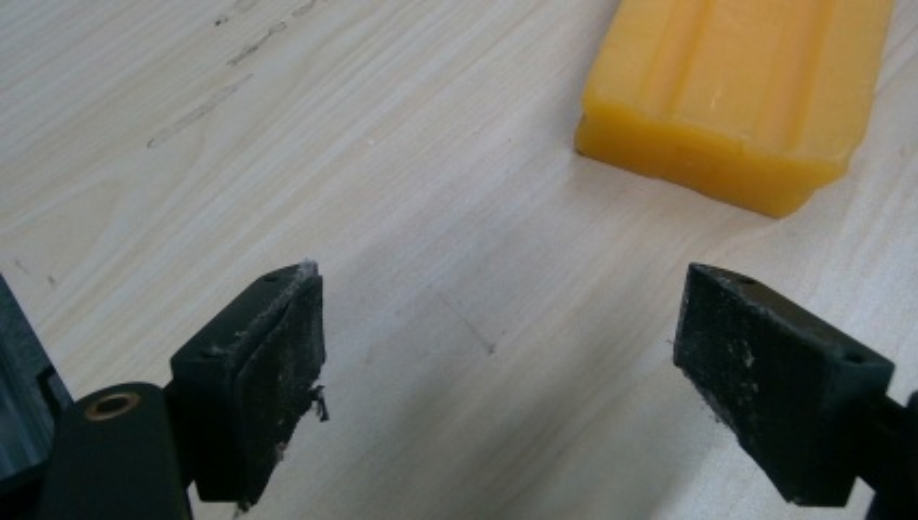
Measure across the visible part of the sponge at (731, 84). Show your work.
Real size ≈ 7.0 cm
Endpoints: (599, 53), (868, 117)
Size in pixels = √((868 - 599)² + (117 - 53)²) = 277 px
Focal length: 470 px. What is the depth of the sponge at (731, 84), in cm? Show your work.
Distance from the camera = focal length · real size / size in pixels = 470 · 7.0 / 277 = 11.9 cm
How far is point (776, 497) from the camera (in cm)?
11.5
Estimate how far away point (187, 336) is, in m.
0.144
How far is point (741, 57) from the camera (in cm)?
12.7
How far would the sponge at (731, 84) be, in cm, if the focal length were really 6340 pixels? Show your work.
Distance from the camera = focal length · real size / size in pixels = 6340 · 7.0 / 277 = 160.2 cm
